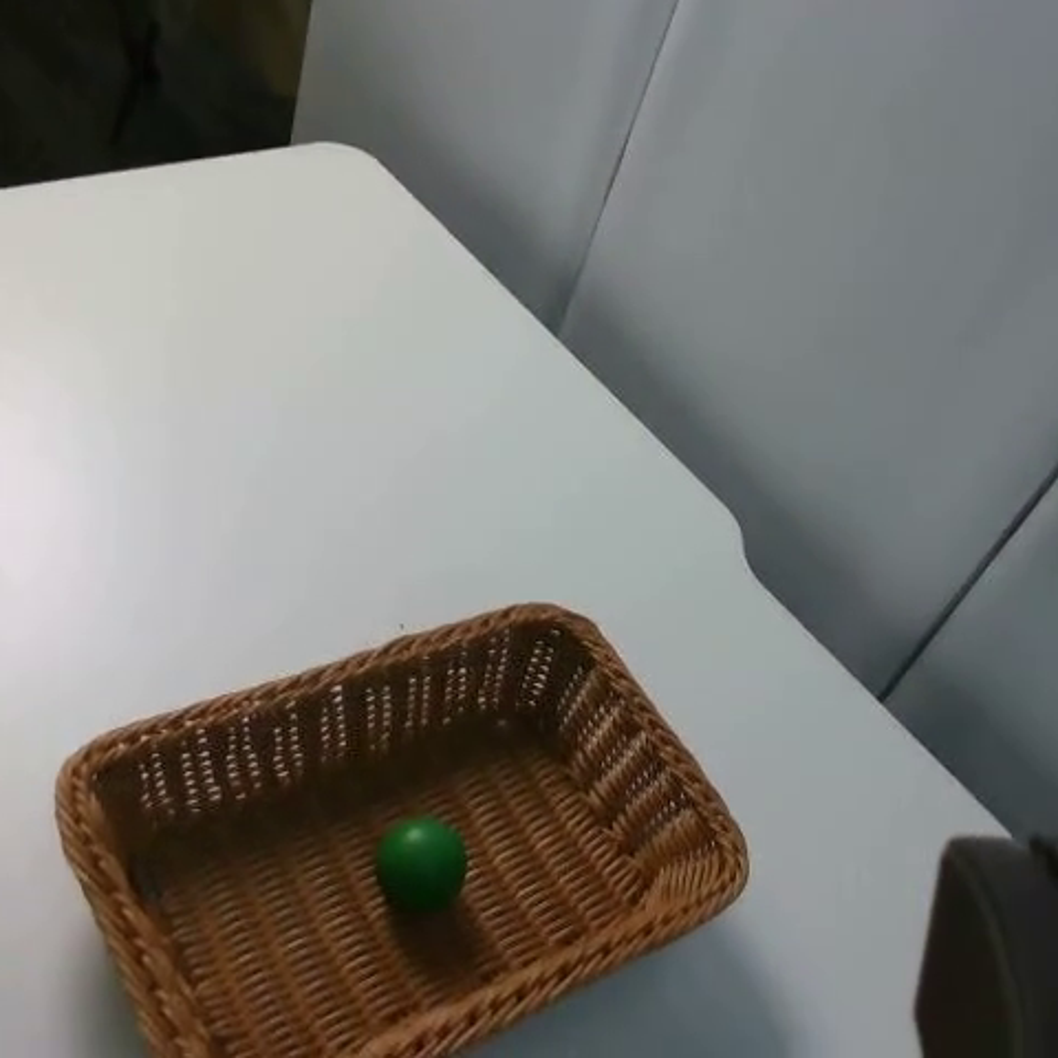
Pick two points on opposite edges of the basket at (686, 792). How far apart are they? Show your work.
Real size ≈ 29.7 cm
Edge pixels: (110, 948), (693, 760)
Size in pixels = √((693 - 110)² + (948 - 760)²) = 613 px
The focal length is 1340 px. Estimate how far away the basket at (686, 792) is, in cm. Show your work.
Depth = focal length × real size / size in pixels = 1340 × 29.7 / 613 = 64.9 cm
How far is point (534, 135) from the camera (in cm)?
107.8
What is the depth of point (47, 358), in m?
0.846
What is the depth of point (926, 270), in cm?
82.9
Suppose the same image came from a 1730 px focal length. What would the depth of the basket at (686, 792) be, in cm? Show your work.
Depth = focal length × real size / size in pixels = 1730 × 29.7 / 613 = 83.8 cm
